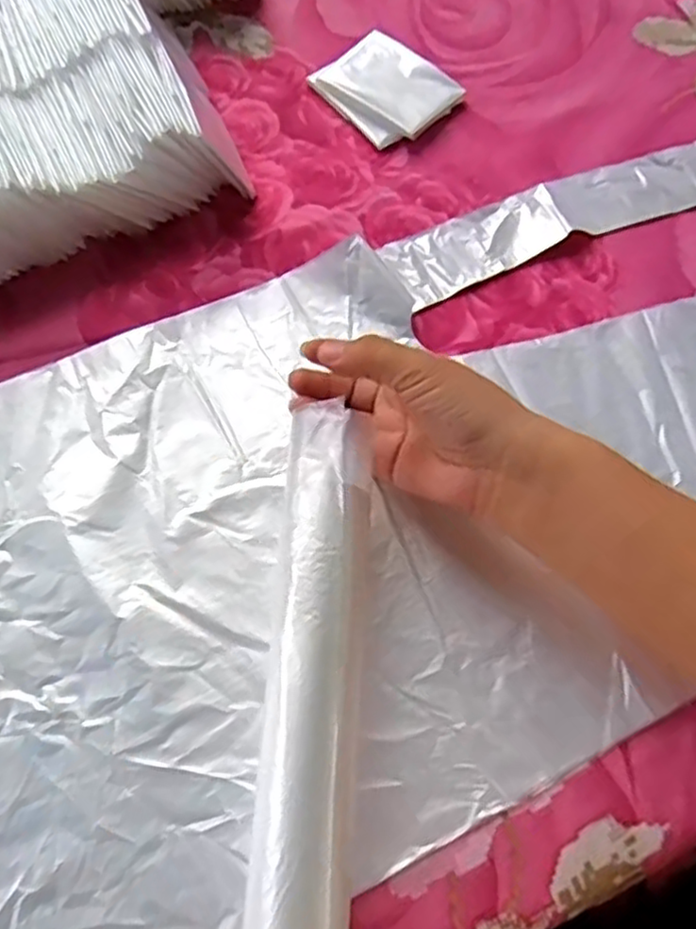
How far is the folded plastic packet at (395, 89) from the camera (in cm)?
47.2
